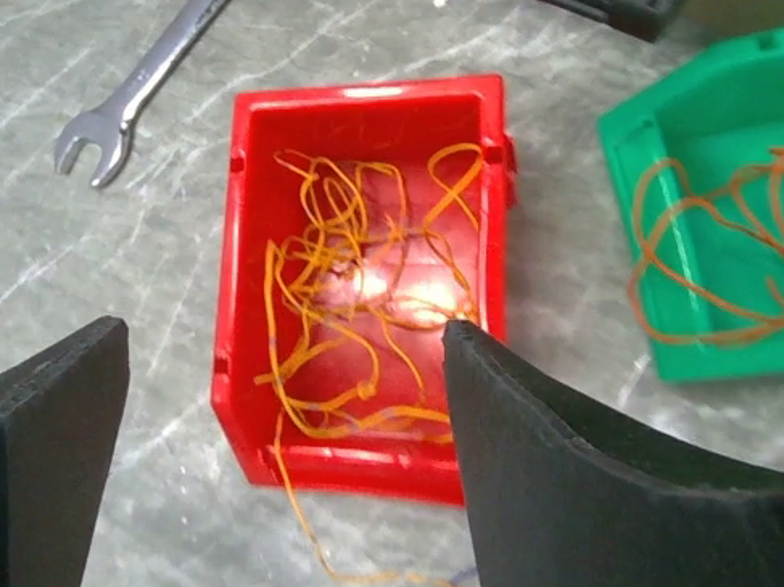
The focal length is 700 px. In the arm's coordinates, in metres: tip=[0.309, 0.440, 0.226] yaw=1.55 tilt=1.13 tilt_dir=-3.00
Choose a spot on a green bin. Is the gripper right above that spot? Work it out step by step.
Green bin: pixel (725, 356)
Where the gripper would land: (442, 374)
Error right in the picture ≈ 0.114 m
Error up in the picture ≈ 0.002 m
Picture right, in the arm's axes = (cos(yaw), sin(yaw)) = (cos(1.55), sin(1.55)) = (0.021, 1.000)
Picture up, in the arm's axes = (-sin(yaw), cos(yaw)) = (-1.000, 0.021)
Move = error right × picture right + error up × picture up = 0.114 × (0.021, 1.000) + 0.002 × (-1.000, 0.021) = (0.000, 0.114) m
New position = tip + move = (0.309, 0.440) + (0.000, 0.114) = (0.309, 0.554) m
Length of the move = √(0.000² + 0.114²) = 0.114 m
Lined up (within 0.02 m)? 0.114 ≥ 0.02, so no
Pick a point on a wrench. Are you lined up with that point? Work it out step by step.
Wrench: pixel (171, 39)
Where the gripper would land: (442, 374)
Error right in the picture ≈ -0.153 m
Error up in the picture ≈ 0.204 m
Picture right, in the arm's axes = (cos(yaw), sin(yaw)) = (cos(1.55), sin(1.55)) = (0.021, 1.000)
Picture up, in the arm's axes = (-sin(yaw), cos(yaw)) = (-1.000, 0.021)
Move = error right × picture right + error up × picture up = -0.153 × (0.021, 1.000) + 0.204 × (-1.000, 0.021) = (-0.207, -0.149) m
New position = tip + move = (0.309, 0.440) + (-0.207, -0.149) = (0.102, 0.291) m
Length of the move = √((-0.207)² + (-0.149)²) = 0.255 m
Lined up (within 0.02 m)? 0.255 ≥ 0.02, so no
